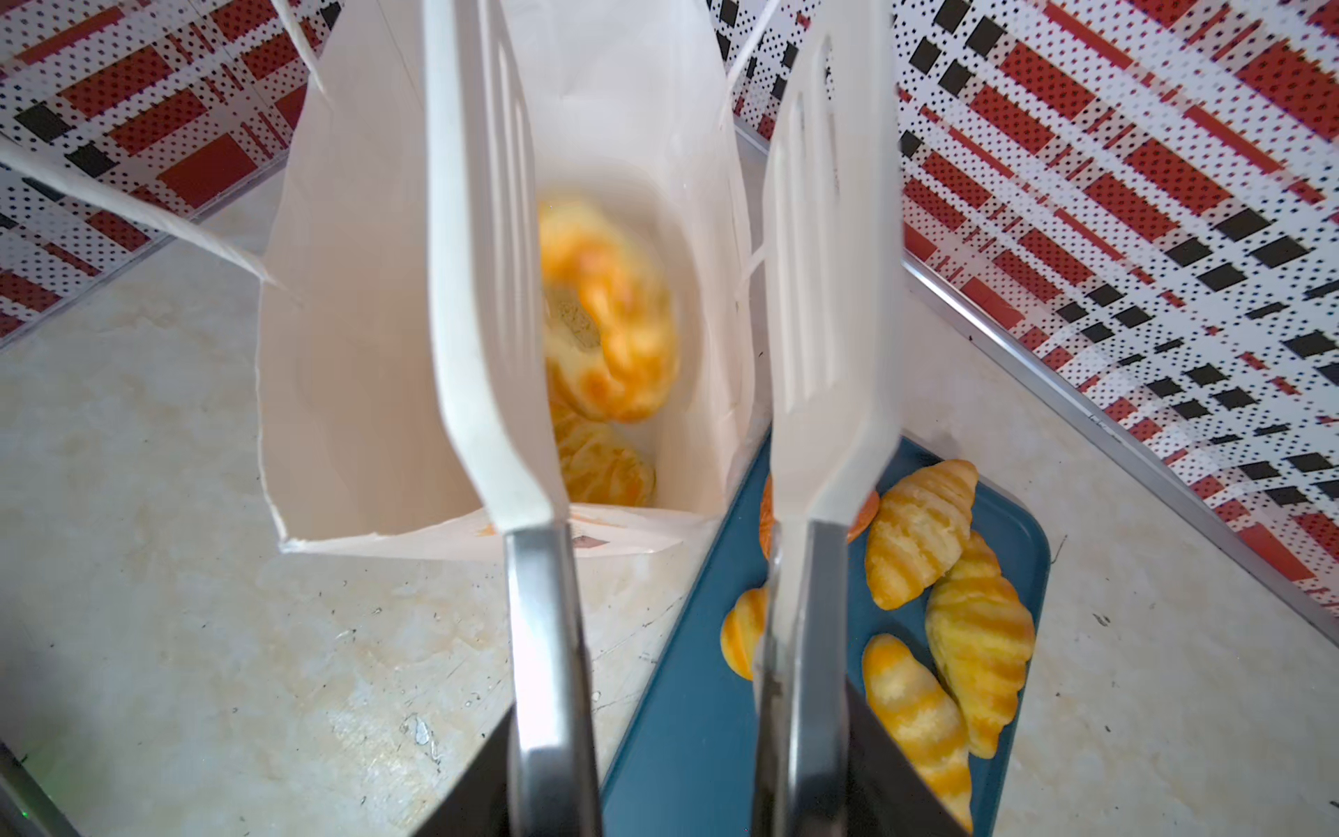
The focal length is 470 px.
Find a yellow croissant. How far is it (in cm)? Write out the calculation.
Location: (978, 620)
Edges: (936, 663), (1033, 624)
Span in the image = √((1033 - 936)² + (663 - 624)²) = 105 px
Real span ≈ 7.5 cm
Distance = focal length · real span / span in the image = 470 · 7.5 / 105 = 33.6 cm
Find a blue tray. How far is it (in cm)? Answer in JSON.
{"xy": [681, 774], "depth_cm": 33.3}
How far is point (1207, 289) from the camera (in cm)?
38.0
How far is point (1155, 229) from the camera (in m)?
0.375
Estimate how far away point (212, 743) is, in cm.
30.6
